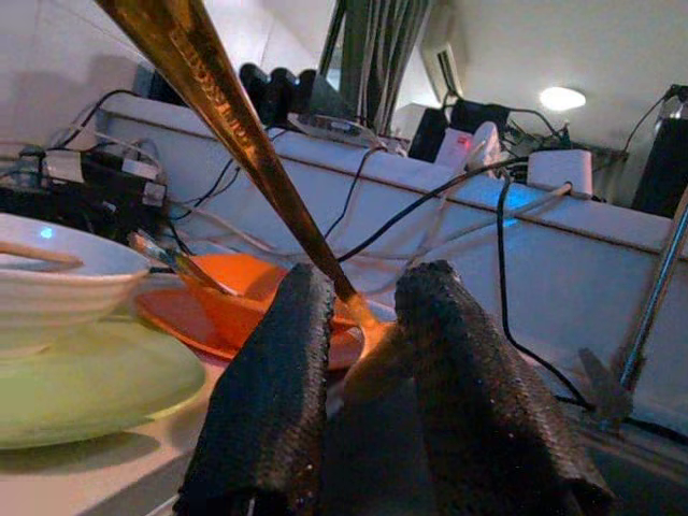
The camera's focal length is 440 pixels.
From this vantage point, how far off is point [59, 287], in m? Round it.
~0.22 m
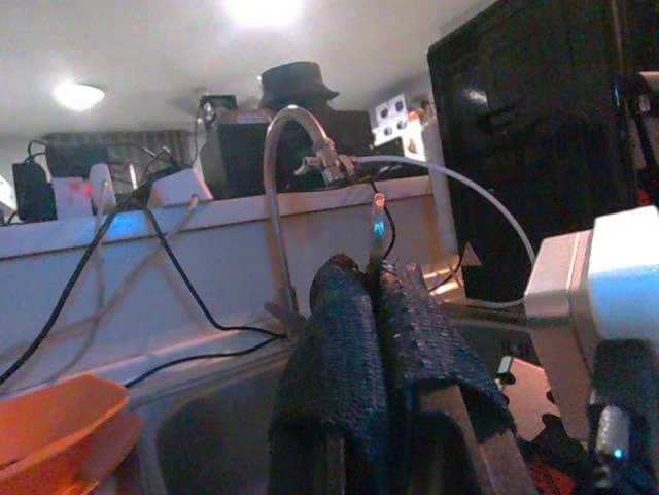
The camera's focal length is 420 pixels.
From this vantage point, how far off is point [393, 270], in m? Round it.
~0.09 m
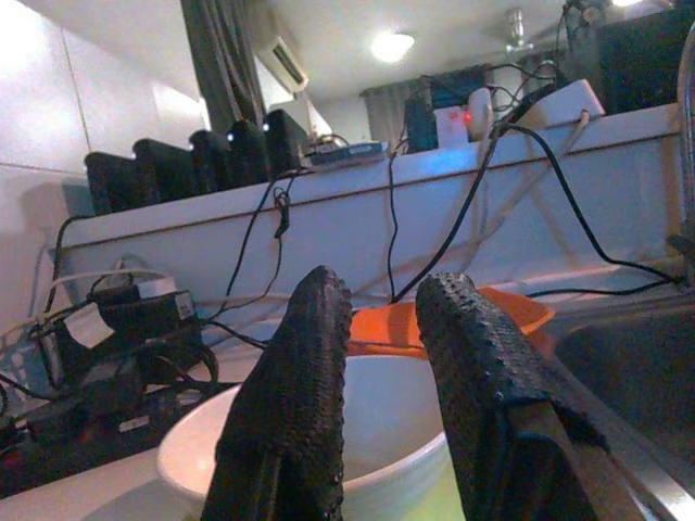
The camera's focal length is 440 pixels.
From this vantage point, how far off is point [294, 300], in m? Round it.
~0.09 m
